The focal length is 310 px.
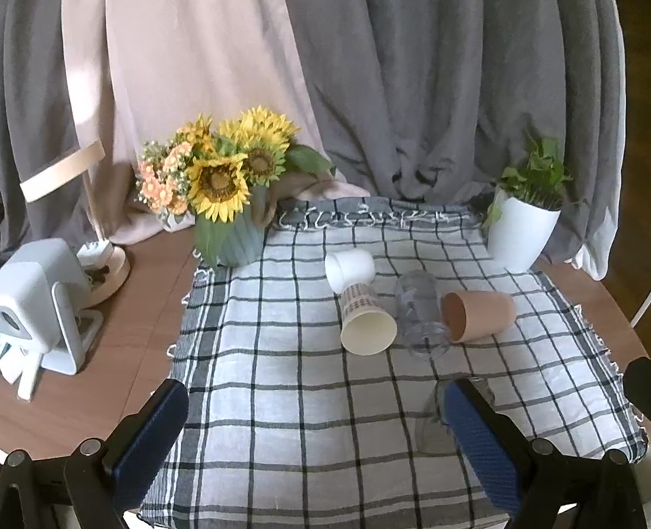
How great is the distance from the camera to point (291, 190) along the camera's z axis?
668 mm

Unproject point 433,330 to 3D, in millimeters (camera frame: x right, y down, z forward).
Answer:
(135, 80, 368)

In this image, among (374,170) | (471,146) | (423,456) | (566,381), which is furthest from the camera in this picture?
(374,170)

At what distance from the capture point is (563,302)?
468 millimetres

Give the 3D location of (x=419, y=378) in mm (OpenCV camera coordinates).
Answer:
(122, 146, 373)

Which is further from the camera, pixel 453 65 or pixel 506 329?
pixel 453 65

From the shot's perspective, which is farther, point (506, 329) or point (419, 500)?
point (506, 329)

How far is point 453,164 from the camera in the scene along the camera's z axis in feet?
1.856

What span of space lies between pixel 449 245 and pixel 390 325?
31.1 centimetres

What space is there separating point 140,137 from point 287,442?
595mm

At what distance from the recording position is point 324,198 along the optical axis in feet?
2.248

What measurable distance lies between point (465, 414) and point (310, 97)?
646mm

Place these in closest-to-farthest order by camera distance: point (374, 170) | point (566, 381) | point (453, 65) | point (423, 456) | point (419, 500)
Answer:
point (419, 500) < point (423, 456) < point (566, 381) < point (453, 65) < point (374, 170)

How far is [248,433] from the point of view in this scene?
1.031ft

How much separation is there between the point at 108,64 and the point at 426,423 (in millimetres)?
837

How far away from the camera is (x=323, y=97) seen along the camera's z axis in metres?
0.580

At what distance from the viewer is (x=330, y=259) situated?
50.2cm

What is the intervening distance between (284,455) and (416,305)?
0.813 feet

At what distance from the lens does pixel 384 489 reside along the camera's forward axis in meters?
0.261

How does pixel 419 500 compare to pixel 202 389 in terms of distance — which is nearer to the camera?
pixel 419 500

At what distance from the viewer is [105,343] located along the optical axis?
41.6cm

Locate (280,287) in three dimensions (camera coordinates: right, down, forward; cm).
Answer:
(-7.5, 3.8, 51.4)

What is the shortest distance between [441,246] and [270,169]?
380 millimetres
